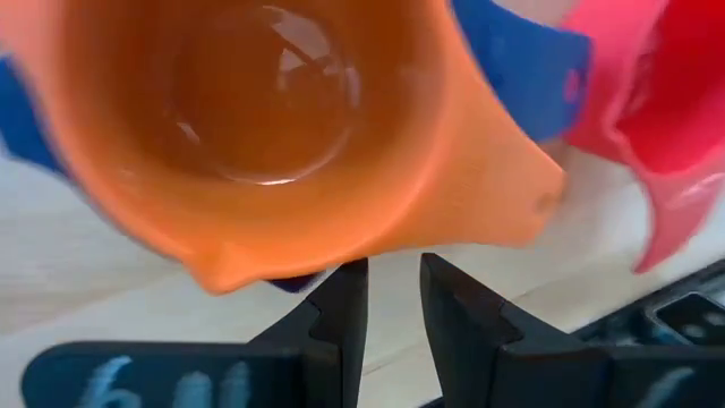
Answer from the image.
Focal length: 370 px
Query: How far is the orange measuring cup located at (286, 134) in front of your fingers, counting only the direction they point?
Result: 2.6 centimeters
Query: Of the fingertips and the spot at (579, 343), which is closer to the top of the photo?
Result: the fingertips
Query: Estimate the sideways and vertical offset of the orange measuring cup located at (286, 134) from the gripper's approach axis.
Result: 3.6 centimeters to the left / 3.6 centimeters up
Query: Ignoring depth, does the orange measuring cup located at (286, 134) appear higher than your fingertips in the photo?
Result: yes
